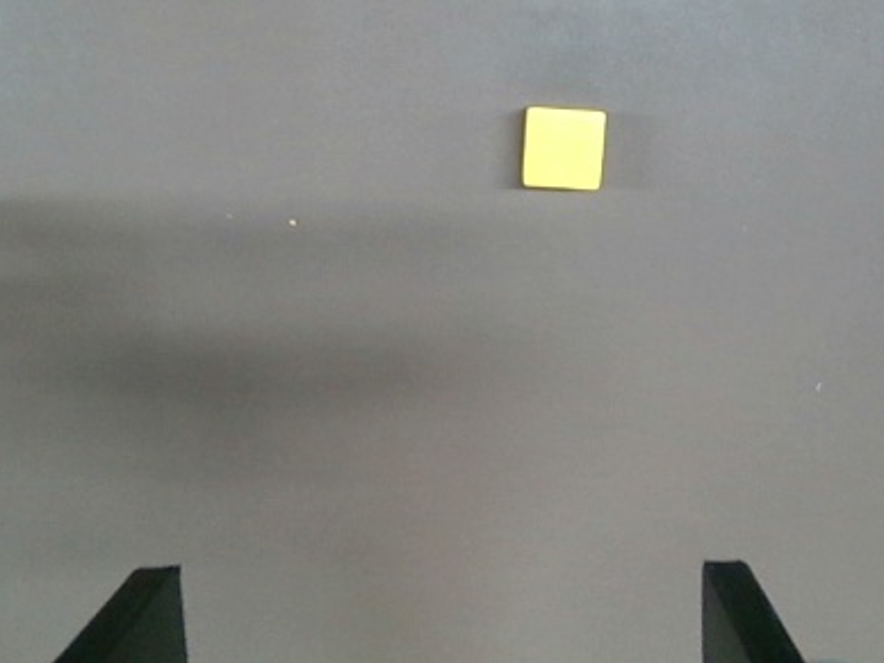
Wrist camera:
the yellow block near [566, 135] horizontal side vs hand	right
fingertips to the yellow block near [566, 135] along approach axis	16.0 inches
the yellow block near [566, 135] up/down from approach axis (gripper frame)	up 3.6 inches
